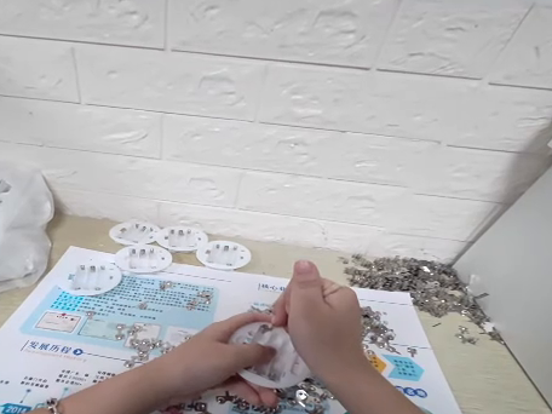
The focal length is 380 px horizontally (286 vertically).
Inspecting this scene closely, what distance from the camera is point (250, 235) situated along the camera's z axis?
556 mm

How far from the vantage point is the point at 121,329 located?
13.63 inches

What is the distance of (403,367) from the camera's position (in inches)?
15.05

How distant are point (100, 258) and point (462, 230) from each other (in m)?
0.470

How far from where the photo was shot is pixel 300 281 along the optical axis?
0.288m

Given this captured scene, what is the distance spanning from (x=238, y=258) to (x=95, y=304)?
19.2 centimetres

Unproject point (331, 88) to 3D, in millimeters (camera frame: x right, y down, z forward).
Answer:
(49, -151, 426)

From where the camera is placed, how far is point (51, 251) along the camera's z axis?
43.6 cm

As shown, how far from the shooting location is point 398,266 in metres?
0.563

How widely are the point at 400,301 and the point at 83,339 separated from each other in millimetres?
357

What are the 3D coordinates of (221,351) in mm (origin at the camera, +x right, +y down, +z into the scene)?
(-39, 138, 262)

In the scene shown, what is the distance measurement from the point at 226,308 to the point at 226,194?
0.661ft

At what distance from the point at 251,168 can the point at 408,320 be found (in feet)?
0.964

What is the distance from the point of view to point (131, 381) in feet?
0.762

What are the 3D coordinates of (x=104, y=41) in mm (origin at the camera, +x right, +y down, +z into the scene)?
(-171, -213, 386)

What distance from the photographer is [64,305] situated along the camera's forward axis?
0.356 metres

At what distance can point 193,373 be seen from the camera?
0.246 metres
